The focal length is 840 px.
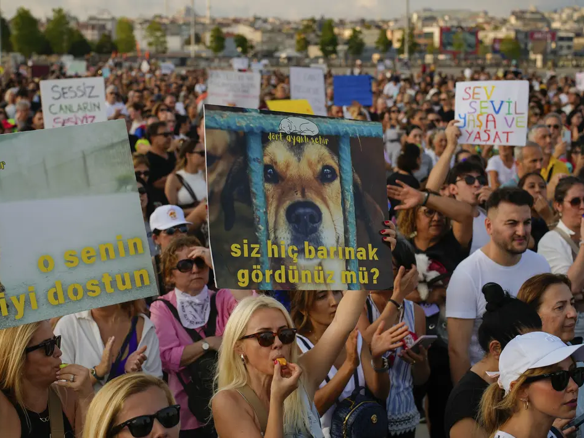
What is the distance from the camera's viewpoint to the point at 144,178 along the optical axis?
7.84m

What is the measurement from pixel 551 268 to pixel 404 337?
179 cm

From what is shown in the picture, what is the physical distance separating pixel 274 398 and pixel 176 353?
5.00 feet

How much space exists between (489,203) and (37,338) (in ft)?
8.67

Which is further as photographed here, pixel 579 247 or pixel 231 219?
pixel 579 247

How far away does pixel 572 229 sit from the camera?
5473 millimetres

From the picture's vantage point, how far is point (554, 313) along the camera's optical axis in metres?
3.88

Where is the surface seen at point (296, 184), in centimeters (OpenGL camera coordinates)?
(2, 14, -332)

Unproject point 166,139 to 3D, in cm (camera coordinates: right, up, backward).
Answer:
(-137, 87, -917)

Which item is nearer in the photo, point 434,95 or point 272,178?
point 272,178

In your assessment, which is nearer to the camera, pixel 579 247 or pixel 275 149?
pixel 275 149

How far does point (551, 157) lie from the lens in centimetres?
926

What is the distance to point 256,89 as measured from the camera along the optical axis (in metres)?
13.0

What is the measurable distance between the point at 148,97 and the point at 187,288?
14.7m

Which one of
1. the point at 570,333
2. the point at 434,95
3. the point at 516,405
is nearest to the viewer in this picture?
the point at 516,405

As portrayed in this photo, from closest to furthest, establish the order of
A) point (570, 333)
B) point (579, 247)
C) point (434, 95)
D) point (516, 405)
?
point (516, 405)
point (570, 333)
point (579, 247)
point (434, 95)

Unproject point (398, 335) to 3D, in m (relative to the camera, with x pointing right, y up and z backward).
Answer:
(0.46, -0.51, -3.65)

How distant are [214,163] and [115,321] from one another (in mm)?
1314

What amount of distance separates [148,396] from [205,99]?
13625 millimetres

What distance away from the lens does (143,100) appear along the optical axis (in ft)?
63.6

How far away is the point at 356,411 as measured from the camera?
3655 millimetres

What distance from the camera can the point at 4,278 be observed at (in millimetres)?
3061

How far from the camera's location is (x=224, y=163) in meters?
3.17
